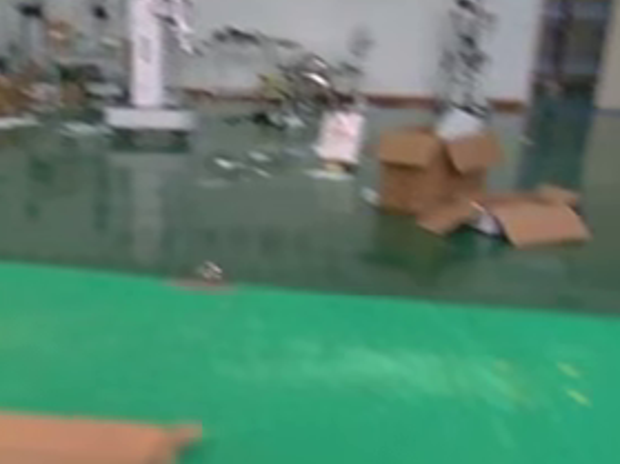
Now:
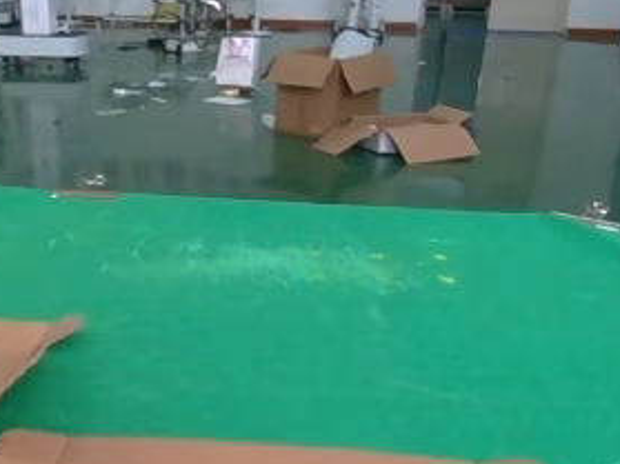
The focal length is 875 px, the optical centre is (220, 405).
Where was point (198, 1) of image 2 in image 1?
[303, 75]
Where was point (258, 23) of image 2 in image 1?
[361, 98]
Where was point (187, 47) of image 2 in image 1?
[291, 122]
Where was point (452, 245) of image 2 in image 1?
[580, 356]
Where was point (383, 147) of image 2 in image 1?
[488, 227]
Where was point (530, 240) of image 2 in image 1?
out of view
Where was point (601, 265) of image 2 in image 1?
out of view
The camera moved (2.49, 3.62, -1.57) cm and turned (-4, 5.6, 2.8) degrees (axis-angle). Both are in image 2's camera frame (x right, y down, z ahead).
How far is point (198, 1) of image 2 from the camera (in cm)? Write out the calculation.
Same point in image 1: (303, 75)
Lens distortion: small
Corrected for the turn = (303, 75) rotated by (4, -5.6, -2.8) degrees = (200, 3)
Shift in x = 200 − 198 = 2 px, too small to triangulate
Estimated depth ≈ 607.7 cm
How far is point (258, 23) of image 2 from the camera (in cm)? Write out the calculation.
Same point in image 1: (361, 98)
Lens distortion: small
Corrected for the turn = (361, 98) rotated by (4, -5.6, -2.8) degrees = (260, 26)
Shift in y = 26 − 23 = 3 px, too small to triangulate
Estimated depth ≈ 615.1 cm
